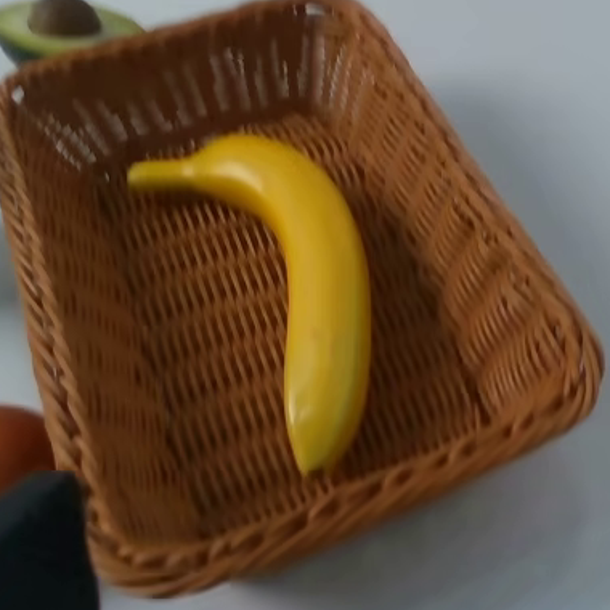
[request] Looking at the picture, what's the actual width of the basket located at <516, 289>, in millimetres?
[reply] 202 mm
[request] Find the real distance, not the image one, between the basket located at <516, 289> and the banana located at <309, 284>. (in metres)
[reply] 0.089 m
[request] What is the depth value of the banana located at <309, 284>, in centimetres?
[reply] 41.6 cm
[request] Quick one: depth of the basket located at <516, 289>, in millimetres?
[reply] 407 mm
